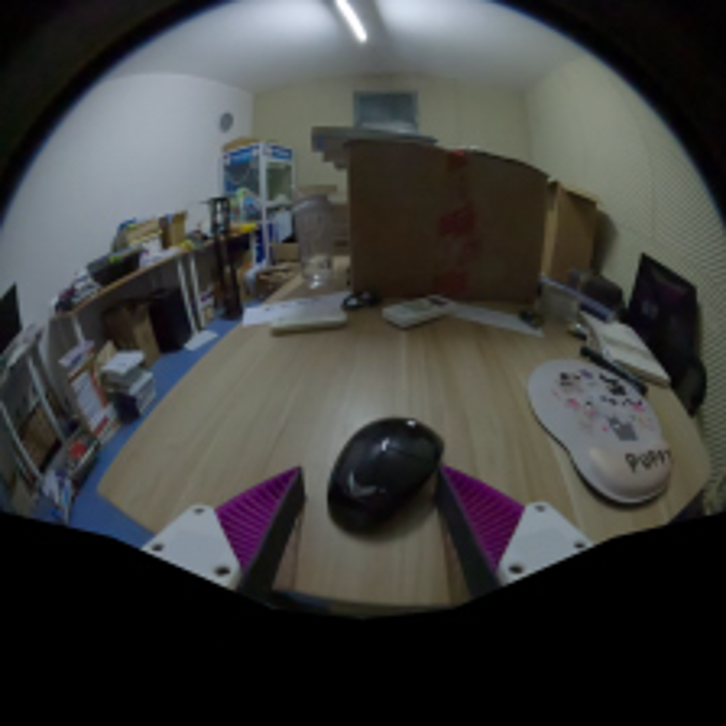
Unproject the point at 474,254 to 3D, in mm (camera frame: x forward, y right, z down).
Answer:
(501, 219, -212)

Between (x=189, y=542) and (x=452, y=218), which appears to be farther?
(x=452, y=218)

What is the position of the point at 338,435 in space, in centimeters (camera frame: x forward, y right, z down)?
(24.6, -2.2, 6.5)

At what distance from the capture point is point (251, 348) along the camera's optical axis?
15.44 inches

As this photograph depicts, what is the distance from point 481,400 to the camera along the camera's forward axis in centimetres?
28.3

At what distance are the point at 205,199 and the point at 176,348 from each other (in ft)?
6.314

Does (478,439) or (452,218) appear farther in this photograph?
(452,218)

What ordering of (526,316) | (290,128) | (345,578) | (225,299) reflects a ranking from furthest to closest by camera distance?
(290,128)
(225,299)
(526,316)
(345,578)

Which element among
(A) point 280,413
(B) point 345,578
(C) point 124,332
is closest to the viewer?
(B) point 345,578

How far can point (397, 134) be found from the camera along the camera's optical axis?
424 millimetres

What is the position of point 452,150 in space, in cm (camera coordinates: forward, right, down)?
(39.3, 16.3, -39.0)

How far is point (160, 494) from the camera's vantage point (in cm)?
17.3

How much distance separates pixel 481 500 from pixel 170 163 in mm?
3279

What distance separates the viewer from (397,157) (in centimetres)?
40.8

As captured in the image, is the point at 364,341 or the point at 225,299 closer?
the point at 364,341

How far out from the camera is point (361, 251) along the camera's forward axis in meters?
0.505

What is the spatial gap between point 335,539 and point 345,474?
0.153 feet

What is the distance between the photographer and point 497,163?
39.8 centimetres

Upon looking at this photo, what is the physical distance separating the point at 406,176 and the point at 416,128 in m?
3.639

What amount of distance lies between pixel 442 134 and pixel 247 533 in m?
4.177

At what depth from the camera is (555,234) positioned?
160.6cm

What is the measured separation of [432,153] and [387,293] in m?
0.295

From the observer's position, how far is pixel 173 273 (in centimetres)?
213.8
